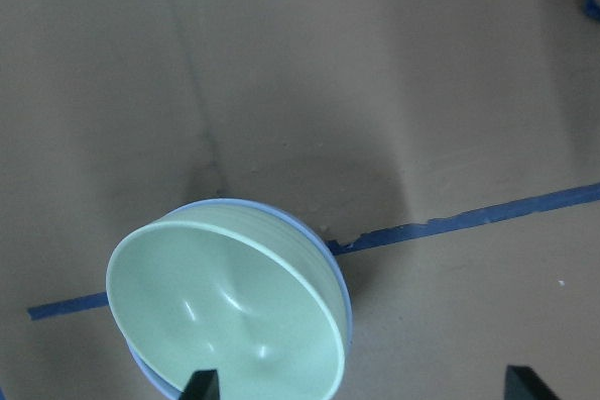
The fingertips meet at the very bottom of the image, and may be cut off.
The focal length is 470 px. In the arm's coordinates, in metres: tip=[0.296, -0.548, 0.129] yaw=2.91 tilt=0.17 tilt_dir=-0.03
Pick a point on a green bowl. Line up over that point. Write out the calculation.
Green bowl: at (225, 287)
Going straight down, the gripper lands at: (381, 273)
Gap right in the picture ≈ -0.098 m
Gap up in the picture ≈ -0.007 m
Picture right, in the arm's axes = (cos(yaw), sin(yaw)) = (cos(2.91), sin(2.91)) = (-0.973, 0.230)
Picture up, in the arm's axes = (-sin(yaw), cos(yaw)) = (-0.230, -0.973)
Move = gap right * picture right + gap up * picture up = -0.098 * (-0.973, 0.230) + (-0.007) * (-0.230, -0.973) = (0.097, -0.016) m
New position = tip + move = (0.296, -0.548) + (0.097, -0.016) = (0.393, -0.564) m
Length of the move = sqrt(0.097^2 + (-0.016)^2) = 0.098 m
Lined up before the move (within 0.02 m)? 0.098 >= 0.02, so no
